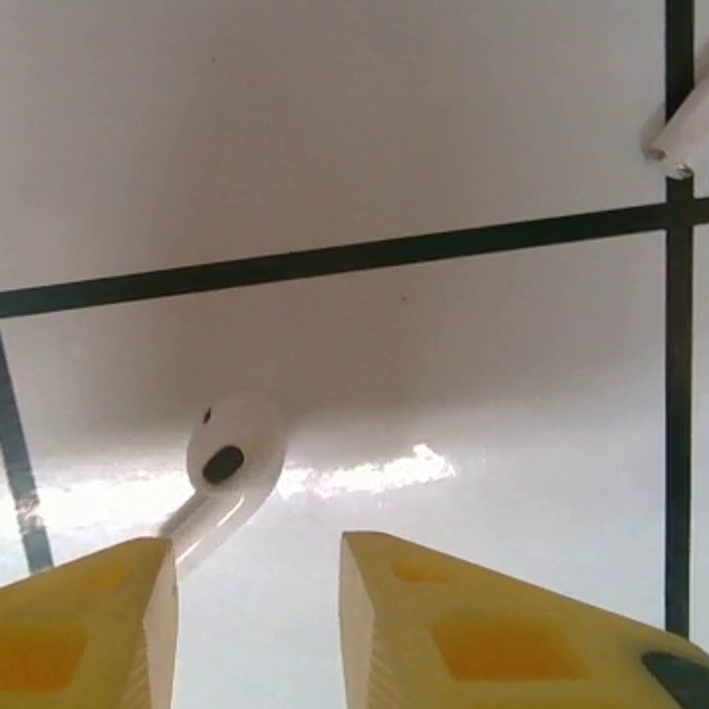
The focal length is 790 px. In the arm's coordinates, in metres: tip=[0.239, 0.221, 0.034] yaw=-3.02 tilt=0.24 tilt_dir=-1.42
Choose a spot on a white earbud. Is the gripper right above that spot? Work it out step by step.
White earbud: at (233, 463)
Going straight down, the gripper lands at: (258, 473)
Offset right in the picture ≈ -0.004 m
Offset up in the picture ≈ 0.002 m
Picture right, in the arm's axes = (cos(yaw), sin(yaw)) = (cos(-3.02), sin(-3.02)) = (-0.993, -0.121)
Picture up, in the arm's axes = (-sin(yaw), cos(yaw)) = (0.121, -0.993)
Move = offset right × picture right + offset up × picture up = -0.004 × (-0.993, -0.121) + 0.002 × (0.121, -0.993) = (0.004, -0.002) m
New position = tip + move = (0.239, 0.221) + (0.004, -0.002) = (0.243, 0.219) m
Distance to move = √(0.004² + (-0.002)²) = 0.004 m
Lined up (within 0.02 m)? 0.004 < 0.02, so yes
